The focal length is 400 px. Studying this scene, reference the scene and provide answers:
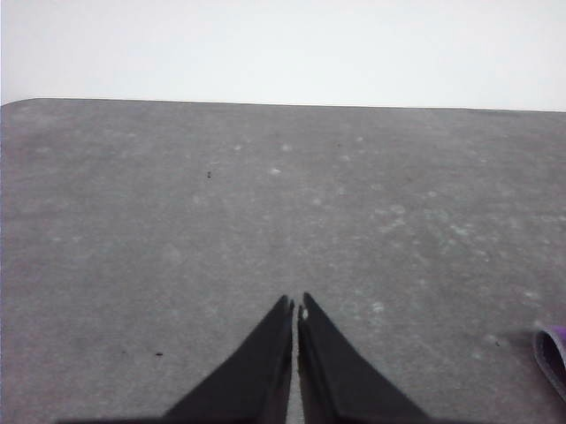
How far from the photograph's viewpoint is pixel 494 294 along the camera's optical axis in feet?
1.034

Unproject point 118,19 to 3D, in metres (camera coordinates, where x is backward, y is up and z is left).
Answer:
(-0.616, 0.292, 0.267)

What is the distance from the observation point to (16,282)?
0.300 meters

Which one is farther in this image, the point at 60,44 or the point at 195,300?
the point at 60,44

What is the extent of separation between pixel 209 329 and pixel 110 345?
0.062 meters

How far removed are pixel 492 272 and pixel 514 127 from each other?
16.94 inches

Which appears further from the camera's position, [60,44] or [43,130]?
[60,44]

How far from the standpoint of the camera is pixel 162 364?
0.246 meters

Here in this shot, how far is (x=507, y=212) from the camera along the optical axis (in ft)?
1.395

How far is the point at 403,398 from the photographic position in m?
0.074

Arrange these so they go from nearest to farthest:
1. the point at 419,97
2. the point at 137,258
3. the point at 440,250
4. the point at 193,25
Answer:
1. the point at 137,258
2. the point at 440,250
3. the point at 193,25
4. the point at 419,97

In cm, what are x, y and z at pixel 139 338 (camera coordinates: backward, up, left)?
(-26.2, -8.3, 10.1)

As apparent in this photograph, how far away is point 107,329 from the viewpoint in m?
0.267

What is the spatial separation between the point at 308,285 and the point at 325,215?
0.356ft

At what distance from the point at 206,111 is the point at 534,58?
56.3 cm

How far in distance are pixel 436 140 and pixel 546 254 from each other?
277 millimetres

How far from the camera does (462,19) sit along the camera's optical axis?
64.8 cm

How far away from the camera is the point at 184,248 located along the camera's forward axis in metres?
0.346

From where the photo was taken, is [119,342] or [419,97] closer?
[119,342]

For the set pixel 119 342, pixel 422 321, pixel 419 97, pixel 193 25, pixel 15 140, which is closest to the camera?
pixel 119 342

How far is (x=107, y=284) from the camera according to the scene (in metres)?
0.304

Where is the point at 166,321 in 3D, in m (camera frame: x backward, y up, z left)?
(-0.276, -0.075, 0.087)

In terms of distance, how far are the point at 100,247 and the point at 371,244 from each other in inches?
9.26
